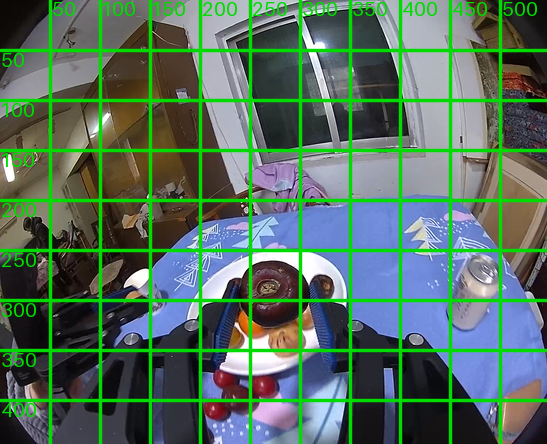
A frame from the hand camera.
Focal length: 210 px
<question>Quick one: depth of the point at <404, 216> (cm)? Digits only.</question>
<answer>44</answer>
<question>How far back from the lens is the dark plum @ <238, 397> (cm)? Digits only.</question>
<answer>18</answer>
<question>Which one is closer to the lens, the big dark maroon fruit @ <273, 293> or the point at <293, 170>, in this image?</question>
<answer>big dark maroon fruit @ <273, 293></answer>
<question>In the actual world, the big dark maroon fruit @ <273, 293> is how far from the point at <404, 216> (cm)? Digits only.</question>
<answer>46</answer>
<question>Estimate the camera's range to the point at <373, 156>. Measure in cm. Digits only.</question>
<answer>116</answer>
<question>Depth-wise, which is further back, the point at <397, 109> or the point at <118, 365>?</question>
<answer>point at <397, 109></answer>
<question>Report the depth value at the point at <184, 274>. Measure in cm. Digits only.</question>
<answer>50</answer>
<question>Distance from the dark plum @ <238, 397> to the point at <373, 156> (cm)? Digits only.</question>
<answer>136</answer>
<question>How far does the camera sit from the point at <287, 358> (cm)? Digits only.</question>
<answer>23</answer>
